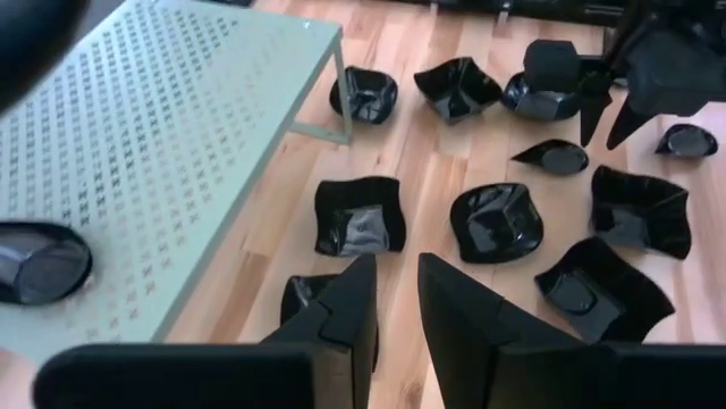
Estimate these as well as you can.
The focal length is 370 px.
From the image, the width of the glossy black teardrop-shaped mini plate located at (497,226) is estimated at 8.8 cm.
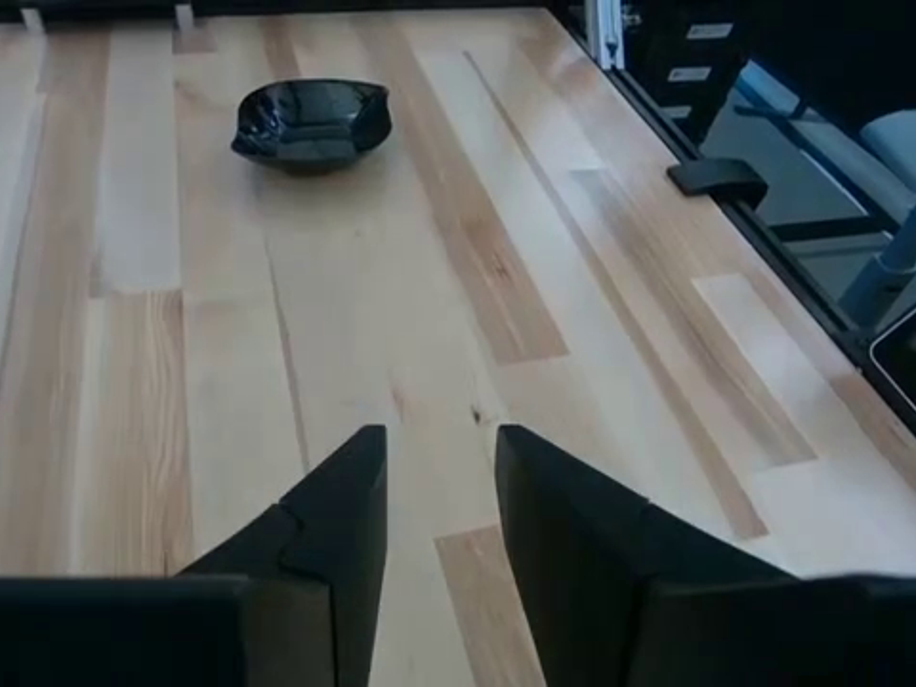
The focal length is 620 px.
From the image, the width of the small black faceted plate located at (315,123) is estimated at 9.0 cm.
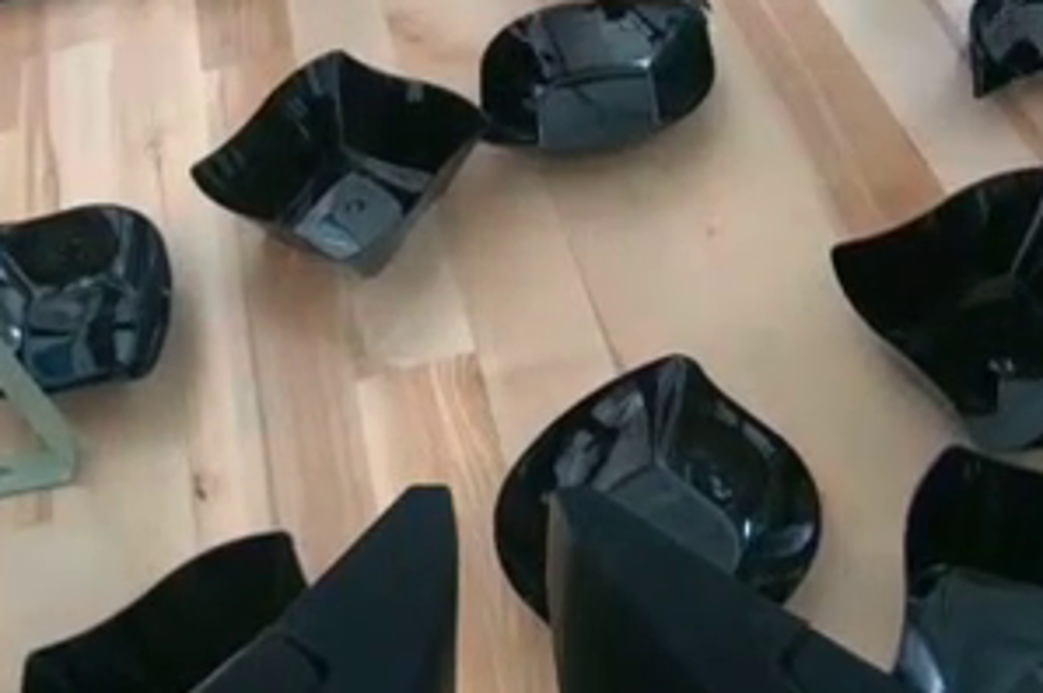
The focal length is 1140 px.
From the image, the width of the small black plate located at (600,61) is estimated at 9.1 cm.
